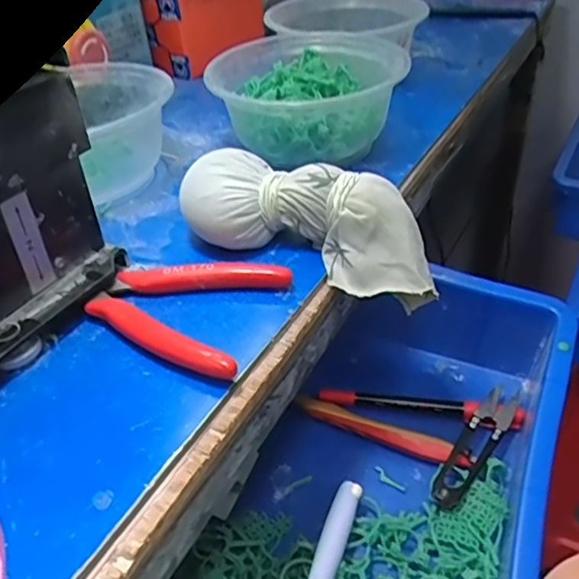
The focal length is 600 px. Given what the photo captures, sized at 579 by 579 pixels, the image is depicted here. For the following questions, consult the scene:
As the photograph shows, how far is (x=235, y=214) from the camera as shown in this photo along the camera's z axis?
1.050 feet

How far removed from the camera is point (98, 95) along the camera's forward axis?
44.3 cm

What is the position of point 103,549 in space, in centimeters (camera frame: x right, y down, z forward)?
(-6.5, 9.0, 20.8)

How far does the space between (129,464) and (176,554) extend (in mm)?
47

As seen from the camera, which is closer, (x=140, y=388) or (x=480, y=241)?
(x=140, y=388)

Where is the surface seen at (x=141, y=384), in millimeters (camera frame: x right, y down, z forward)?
(-66, 42, 268)

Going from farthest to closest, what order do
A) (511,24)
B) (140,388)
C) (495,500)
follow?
(511,24), (495,500), (140,388)

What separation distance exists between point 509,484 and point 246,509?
169mm

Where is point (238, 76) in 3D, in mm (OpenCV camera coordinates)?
(-37, -155, 436)

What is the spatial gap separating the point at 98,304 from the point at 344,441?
0.196 metres

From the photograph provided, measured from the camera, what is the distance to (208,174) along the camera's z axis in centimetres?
32.5

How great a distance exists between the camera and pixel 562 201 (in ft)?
2.102

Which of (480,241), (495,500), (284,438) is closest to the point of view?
(495,500)

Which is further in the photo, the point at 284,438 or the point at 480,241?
the point at 480,241

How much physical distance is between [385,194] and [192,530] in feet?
0.620

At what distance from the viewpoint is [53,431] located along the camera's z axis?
0.251m

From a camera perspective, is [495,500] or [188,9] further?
[188,9]

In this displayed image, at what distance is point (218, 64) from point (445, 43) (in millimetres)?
295

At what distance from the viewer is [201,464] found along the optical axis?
0.239 meters

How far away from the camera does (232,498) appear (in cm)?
37.0

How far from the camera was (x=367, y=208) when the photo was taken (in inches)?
12.25

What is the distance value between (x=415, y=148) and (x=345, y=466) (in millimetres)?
227

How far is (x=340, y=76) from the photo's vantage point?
44.4 cm
